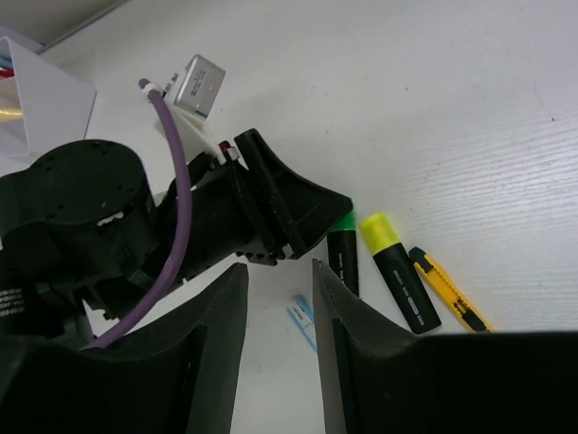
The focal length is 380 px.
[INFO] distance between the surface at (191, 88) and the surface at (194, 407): 22.0 cm
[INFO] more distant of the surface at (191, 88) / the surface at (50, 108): the surface at (50, 108)
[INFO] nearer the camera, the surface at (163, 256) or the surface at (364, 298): the surface at (163, 256)
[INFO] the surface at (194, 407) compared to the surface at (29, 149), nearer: the surface at (194, 407)
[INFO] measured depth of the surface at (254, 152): 25.9 cm
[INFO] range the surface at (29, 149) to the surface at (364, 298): 50.6 cm
